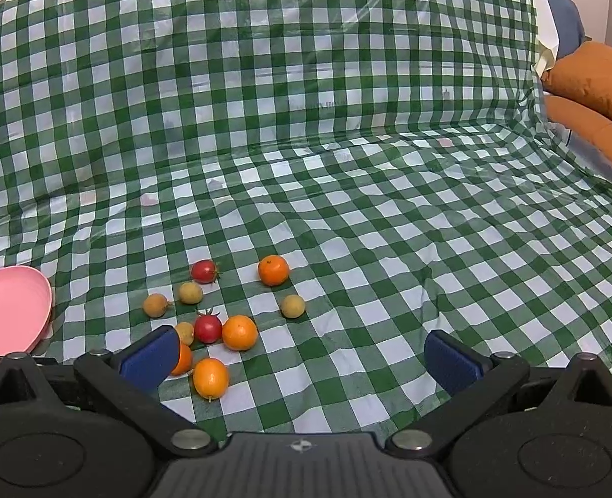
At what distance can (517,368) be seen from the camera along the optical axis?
0.08 meters

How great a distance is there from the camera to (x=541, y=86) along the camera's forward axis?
2.703 ft

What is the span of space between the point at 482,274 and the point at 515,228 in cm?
13.8

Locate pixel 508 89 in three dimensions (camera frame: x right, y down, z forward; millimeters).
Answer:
(532, -414, 815)

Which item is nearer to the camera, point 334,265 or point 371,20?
point 334,265

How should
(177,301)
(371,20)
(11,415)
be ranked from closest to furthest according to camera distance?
(11,415) < (177,301) < (371,20)

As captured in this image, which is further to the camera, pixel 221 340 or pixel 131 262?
pixel 131 262

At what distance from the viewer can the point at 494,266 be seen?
0.48 meters

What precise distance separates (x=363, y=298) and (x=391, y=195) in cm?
23.7

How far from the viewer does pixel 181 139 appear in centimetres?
65.6

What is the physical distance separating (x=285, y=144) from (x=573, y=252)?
1.868 feet

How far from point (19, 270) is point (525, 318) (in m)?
0.72

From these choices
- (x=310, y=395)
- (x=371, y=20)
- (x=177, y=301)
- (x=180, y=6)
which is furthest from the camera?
(x=371, y=20)

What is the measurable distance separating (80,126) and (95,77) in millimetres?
92

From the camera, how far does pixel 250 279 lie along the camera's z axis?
0.48 metres

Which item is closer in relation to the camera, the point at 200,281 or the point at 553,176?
the point at 200,281

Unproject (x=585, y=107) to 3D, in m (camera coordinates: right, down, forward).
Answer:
(0.777, -0.386, 0.773)

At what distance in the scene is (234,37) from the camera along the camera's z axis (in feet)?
1.98

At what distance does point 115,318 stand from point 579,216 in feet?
2.53

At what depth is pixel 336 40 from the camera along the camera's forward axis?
2.175 ft

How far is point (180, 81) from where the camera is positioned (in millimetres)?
605

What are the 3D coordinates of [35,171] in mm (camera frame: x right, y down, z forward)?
(-488, -138, 540)

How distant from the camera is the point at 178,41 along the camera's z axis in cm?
56.9
